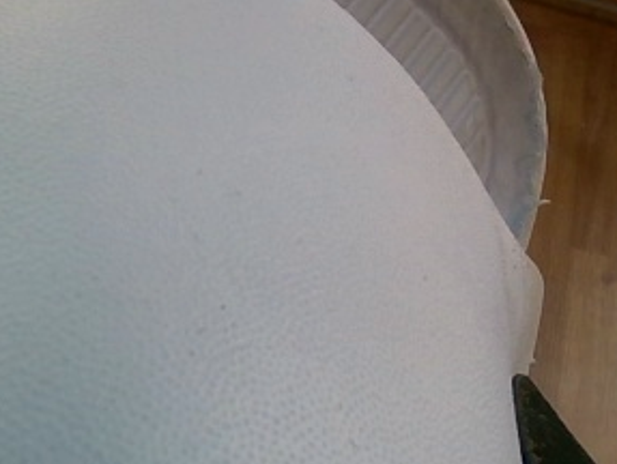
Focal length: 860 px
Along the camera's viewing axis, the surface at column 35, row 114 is 7.0 centimetres out.
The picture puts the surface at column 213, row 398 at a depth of 6.2 centimetres.
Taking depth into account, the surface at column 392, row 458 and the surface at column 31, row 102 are 4.0 centimetres apart.
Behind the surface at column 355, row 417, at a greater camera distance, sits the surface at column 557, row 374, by 52.4 centimetres.
